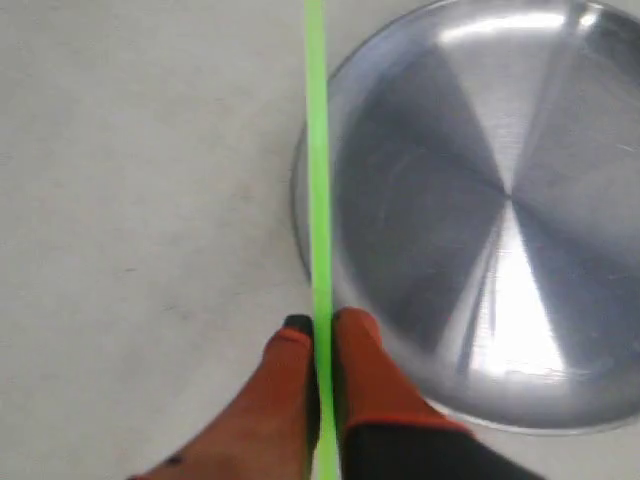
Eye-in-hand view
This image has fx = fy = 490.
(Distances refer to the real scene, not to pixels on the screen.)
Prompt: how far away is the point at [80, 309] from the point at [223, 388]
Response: 4 in

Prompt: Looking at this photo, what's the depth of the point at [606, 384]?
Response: 11 in

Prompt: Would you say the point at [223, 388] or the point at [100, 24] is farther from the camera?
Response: the point at [100, 24]

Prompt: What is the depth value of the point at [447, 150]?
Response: 12 in

